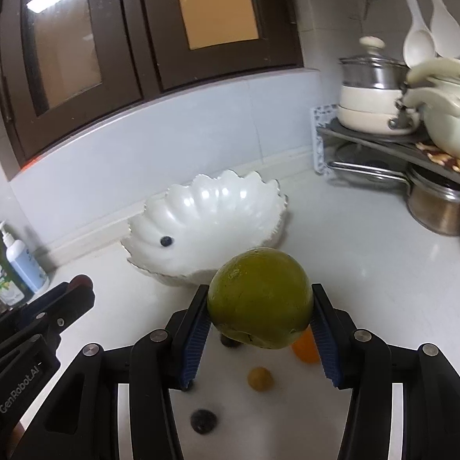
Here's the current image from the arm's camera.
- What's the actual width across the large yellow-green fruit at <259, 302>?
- 4.5 centimeters or so.
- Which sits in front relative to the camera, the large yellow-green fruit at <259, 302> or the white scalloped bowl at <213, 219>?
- The large yellow-green fruit is nearer the lens.
